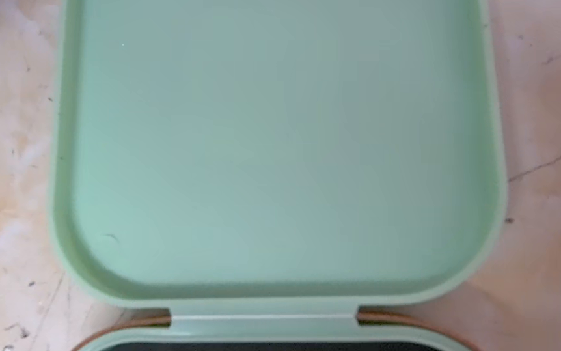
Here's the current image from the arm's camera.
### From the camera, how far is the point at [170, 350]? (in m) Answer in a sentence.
The point at [170, 350] is at a depth of 0.098 meters.

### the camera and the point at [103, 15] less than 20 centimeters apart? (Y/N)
Y

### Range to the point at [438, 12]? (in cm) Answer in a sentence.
Seen from the camera, the point at [438, 12] lies at a depth of 12.6 centimeters.

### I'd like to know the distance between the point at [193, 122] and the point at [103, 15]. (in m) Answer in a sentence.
distance from the point at [193, 122] to the point at [103, 15] is roughly 0.042 meters

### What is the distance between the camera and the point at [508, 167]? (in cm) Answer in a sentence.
Looking through the camera, the point at [508, 167] is about 11.8 centimeters away.

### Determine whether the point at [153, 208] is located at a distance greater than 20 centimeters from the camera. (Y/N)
N

